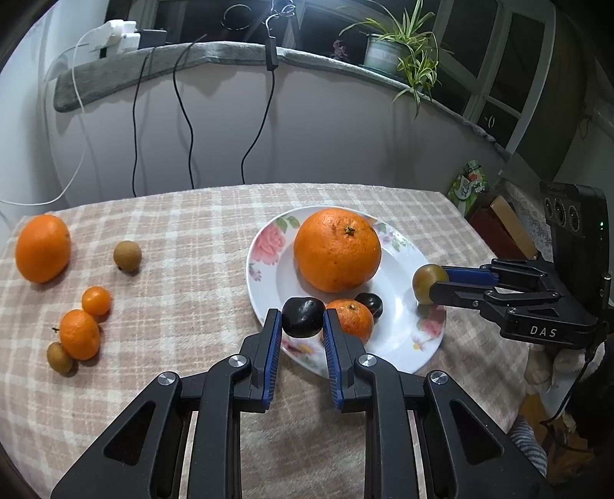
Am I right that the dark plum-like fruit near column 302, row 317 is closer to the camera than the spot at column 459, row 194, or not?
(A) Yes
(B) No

A

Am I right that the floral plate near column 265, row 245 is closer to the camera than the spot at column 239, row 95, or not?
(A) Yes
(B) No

A

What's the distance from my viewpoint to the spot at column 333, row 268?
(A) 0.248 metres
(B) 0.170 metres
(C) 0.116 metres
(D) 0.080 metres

B

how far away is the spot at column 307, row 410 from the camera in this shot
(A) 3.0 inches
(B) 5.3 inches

B

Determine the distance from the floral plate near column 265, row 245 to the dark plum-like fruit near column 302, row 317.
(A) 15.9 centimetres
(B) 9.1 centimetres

B

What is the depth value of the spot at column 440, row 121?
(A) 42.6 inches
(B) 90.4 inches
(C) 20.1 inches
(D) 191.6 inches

C

